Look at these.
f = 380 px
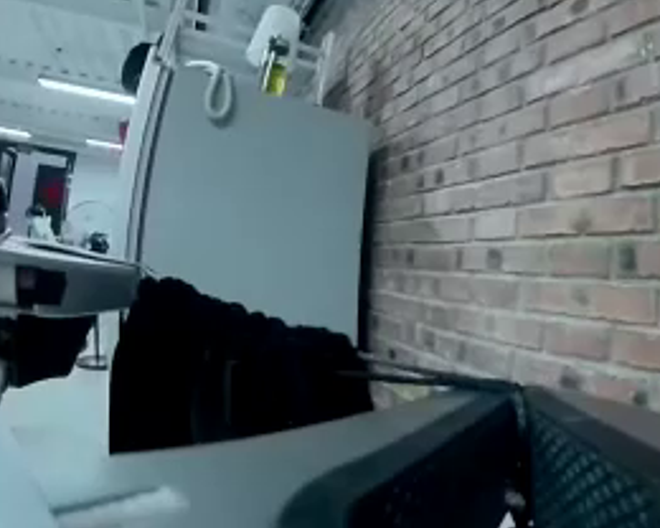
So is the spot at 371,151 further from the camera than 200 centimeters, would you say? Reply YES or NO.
NO.
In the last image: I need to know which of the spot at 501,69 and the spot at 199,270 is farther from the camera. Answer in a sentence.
Comparing the spot at 199,270 and the spot at 501,69, the more distant object is the spot at 199,270.
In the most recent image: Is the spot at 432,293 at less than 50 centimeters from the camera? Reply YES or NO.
NO.
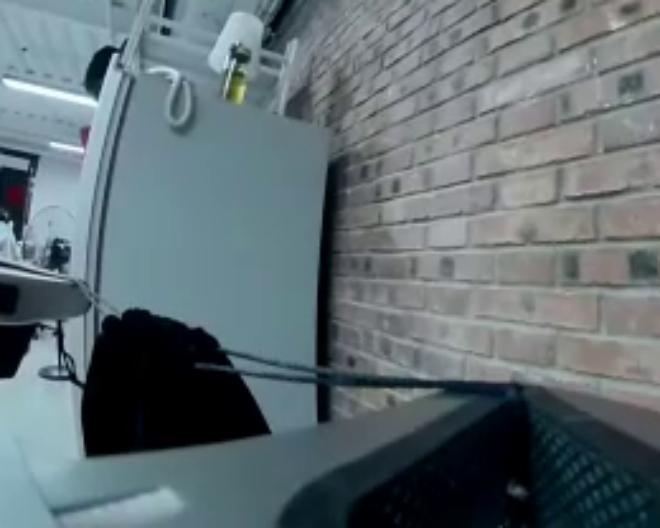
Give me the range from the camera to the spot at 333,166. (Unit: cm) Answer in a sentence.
Measured from the camera, the spot at 333,166 is 116.2 centimeters away.
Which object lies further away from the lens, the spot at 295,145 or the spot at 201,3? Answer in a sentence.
Out of the spot at 295,145 and the spot at 201,3, the one further from the camera is the spot at 201,3.
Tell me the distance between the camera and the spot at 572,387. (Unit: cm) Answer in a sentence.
Along the camera's viewing axis, the spot at 572,387 is 41.8 centimeters out.
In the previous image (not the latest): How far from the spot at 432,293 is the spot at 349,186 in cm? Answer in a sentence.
A string stretched from the spot at 349,186 to the spot at 432,293 would measure 34.8 centimeters.
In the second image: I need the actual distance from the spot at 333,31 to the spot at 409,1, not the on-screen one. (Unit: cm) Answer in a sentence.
The vector from the spot at 333,31 to the spot at 409,1 has a length of 54.6 centimeters.
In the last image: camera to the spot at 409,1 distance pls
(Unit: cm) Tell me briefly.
The depth of the spot at 409,1 is 84.9 centimeters.
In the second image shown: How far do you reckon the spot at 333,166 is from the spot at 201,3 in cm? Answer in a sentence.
Measured in 3D, the distance from the spot at 333,166 to the spot at 201,3 is 167.4 centimeters.
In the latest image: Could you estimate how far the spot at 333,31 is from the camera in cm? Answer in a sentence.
In camera coordinates, the spot at 333,31 has a depth of 132.9 centimeters.
